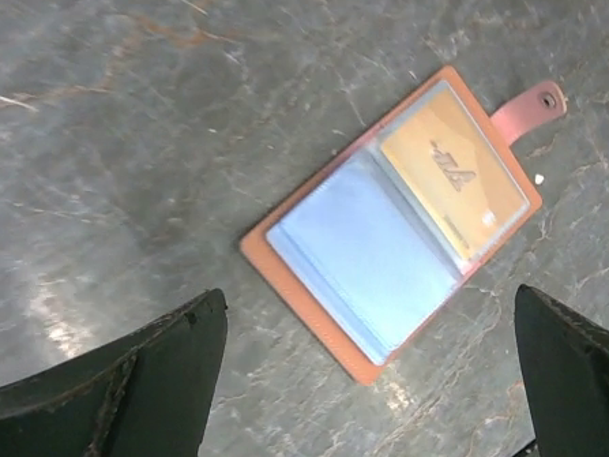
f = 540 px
Query: I need the approach-axis distance from the fingertips to the yellow card at pixel <457, 172>. Answer in a sentence.
Result: I'd say 5.7 inches.
Query: how far left-right is the yellow card at pixel <457, 172> relative to the hand
Answer in a sentence.
Result: It's 1.9 inches right.
